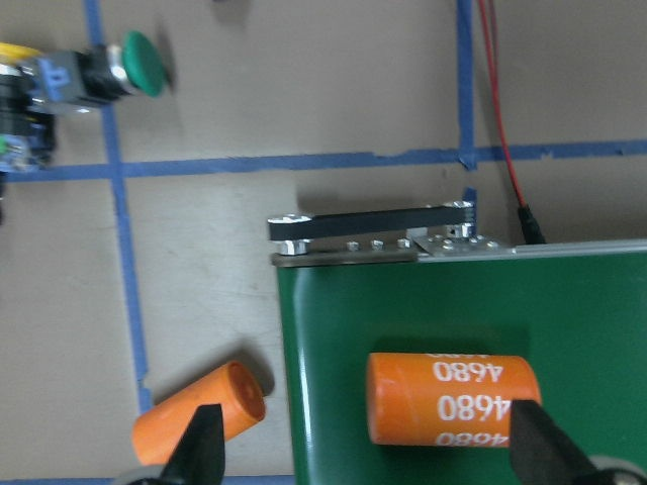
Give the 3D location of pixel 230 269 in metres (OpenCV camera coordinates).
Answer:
(-0.067, 0.018, 0.331)

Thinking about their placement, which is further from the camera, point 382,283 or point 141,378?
point 141,378

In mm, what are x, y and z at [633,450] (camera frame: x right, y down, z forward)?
(182, 122, 276)

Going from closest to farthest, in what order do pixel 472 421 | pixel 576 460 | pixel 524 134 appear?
pixel 576 460
pixel 472 421
pixel 524 134

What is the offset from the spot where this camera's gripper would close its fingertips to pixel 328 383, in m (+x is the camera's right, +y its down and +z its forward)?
(-0.011, 0.022, 0.109)

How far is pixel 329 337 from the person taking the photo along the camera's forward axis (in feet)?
0.867

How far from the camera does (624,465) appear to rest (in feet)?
0.903

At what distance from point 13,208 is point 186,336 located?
0.150 m

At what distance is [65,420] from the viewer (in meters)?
0.353

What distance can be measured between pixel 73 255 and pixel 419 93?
0.264 metres

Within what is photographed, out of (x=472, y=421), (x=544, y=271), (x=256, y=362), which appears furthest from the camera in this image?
(x=256, y=362)

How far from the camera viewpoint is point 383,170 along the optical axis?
0.318m

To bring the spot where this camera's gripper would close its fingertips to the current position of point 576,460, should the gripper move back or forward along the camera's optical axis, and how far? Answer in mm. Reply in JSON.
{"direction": "back", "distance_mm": 50}

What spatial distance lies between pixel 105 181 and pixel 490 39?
0.274 m

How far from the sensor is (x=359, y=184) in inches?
12.59

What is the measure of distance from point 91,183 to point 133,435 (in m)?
0.174

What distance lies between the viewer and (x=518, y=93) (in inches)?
12.15

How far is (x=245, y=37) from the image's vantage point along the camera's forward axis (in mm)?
305

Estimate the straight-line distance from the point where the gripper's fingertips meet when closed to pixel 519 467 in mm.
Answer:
50

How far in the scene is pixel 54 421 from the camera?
353mm

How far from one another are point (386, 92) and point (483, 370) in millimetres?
183

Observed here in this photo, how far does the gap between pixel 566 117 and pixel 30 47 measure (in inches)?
14.16

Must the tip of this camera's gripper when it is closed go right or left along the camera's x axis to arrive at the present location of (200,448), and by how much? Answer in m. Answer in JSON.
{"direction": "left", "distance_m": 0.045}

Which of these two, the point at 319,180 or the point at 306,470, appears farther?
the point at 319,180

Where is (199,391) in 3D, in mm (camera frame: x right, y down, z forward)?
(-84, 98, 310)

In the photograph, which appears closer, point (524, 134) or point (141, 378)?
point (524, 134)

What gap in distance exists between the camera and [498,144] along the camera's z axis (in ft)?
1.031
